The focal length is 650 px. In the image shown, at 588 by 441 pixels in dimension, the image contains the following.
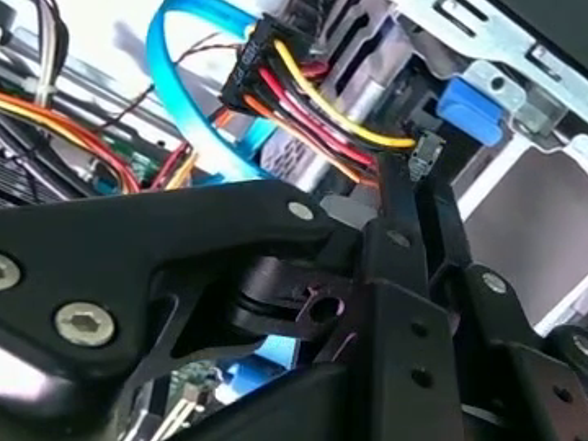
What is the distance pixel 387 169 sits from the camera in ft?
0.510

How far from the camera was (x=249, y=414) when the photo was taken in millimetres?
75

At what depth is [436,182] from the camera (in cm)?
15.8

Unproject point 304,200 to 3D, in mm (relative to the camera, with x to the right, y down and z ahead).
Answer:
(2, -4, 122)

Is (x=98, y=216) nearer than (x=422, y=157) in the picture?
Yes

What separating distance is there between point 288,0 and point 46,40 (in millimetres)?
104

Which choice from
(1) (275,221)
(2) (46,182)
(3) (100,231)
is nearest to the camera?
(3) (100,231)

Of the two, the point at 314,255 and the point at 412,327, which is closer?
the point at 412,327

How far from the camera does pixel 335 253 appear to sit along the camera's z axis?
0.398 ft

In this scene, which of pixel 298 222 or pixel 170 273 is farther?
pixel 298 222

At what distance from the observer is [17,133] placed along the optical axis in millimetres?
243

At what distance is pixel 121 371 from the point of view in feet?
0.238

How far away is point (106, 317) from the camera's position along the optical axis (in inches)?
3.01

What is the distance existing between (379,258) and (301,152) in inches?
3.49

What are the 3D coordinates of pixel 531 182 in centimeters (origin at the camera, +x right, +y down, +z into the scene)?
(9.6, -1.6, 25.5)

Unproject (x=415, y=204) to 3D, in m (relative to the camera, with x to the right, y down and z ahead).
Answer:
(0.030, -0.004, 0.155)

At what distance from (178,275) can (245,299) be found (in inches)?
0.87

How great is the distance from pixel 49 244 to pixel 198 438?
0.032 meters

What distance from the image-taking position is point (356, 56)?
7.96 inches

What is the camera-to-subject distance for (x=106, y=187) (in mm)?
308

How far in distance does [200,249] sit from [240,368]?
0.109m

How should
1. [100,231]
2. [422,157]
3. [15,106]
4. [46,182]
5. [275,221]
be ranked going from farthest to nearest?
[46,182], [15,106], [422,157], [275,221], [100,231]

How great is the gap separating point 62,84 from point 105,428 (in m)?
0.269
